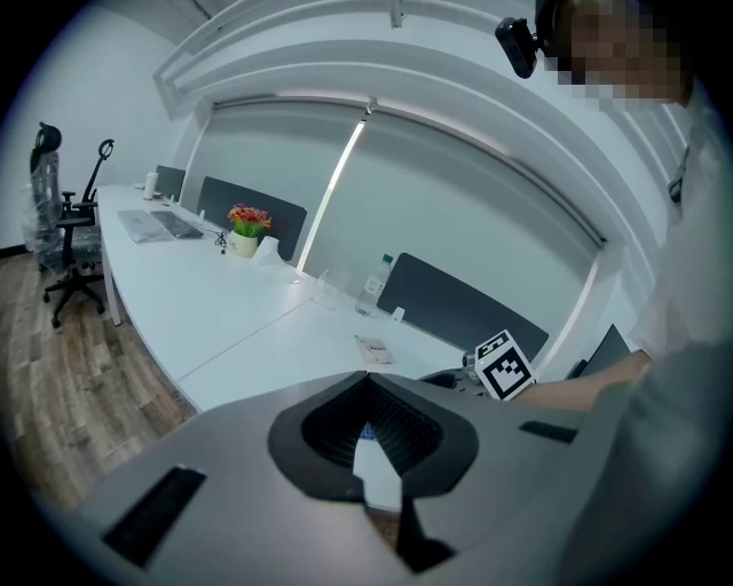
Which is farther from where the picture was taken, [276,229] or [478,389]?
[276,229]

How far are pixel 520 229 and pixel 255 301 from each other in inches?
48.03

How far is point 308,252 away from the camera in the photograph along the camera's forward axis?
3.275ft

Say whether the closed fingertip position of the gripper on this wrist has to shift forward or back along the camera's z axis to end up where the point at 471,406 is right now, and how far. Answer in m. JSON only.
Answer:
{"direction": "back", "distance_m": 0.055}

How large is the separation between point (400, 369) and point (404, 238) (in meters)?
0.678

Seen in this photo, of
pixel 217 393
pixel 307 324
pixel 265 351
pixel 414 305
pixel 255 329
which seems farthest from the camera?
pixel 414 305

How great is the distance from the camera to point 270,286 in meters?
0.486

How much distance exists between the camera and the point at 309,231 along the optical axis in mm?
973

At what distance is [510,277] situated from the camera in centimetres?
79.5

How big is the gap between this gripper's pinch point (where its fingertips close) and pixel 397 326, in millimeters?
533

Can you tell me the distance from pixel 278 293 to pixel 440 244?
0.779 meters

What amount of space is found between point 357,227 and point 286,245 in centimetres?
40.4

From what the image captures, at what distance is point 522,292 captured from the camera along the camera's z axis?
793 millimetres

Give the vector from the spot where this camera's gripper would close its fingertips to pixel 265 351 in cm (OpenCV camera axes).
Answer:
(-18.6, 5.7, 16.1)

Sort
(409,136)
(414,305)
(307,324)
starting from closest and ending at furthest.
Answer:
(307,324) → (414,305) → (409,136)

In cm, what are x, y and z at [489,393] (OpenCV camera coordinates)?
(15.4, 13.0, 17.1)

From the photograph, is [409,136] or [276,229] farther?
[409,136]

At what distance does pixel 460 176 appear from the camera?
0.752 m

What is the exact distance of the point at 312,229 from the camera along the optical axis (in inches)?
38.07

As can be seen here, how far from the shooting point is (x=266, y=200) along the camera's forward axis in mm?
644

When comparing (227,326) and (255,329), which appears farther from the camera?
(255,329)

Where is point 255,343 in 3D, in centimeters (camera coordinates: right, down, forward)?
(-19.9, 9.9, 27.5)

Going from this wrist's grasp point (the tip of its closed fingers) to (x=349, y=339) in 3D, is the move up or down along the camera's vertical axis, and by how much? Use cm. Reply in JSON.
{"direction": "down", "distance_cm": 7.3}

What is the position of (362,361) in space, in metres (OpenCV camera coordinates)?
(-0.009, 0.160, 0.370)

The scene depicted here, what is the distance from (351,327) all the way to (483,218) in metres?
0.868

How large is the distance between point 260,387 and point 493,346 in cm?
33.9

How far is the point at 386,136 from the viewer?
0.781 metres
